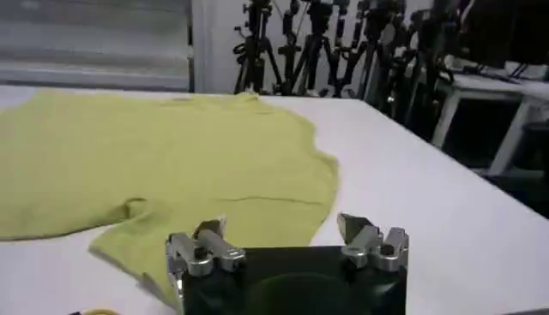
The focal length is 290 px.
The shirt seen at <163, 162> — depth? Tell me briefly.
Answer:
Roughly 36.6 cm from the viewpoint.
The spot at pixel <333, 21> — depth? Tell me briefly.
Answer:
Roughly 151.2 cm from the viewpoint.
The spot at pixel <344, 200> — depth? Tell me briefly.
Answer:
Roughly 32.5 cm from the viewpoint.
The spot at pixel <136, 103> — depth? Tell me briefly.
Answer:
Roughly 57.2 cm from the viewpoint.
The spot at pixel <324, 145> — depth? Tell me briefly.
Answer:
Roughly 46.2 cm from the viewpoint.
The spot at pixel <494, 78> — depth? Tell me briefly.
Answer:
Roughly 145.1 cm from the viewpoint.
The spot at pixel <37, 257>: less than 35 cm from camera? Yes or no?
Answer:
Yes
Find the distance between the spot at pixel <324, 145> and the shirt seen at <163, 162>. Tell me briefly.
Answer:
Straight line: 24.5 cm.
